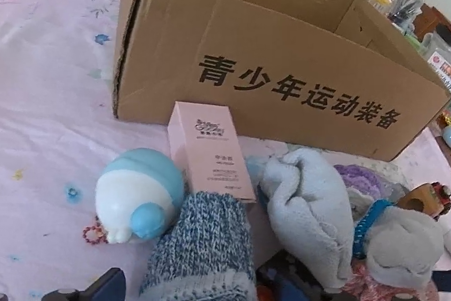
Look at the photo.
From the image, the width of the blue-and-white ball-shaped toy at (139, 193) is estimated at 45 mm.
The depth of the pink carton at (203, 137) is 200 mm.
Between the blue-and-white ball-shaped toy at (139, 193) and the cardboard box at (242, 28), the nearer to the camera turns out to be the blue-and-white ball-shaped toy.
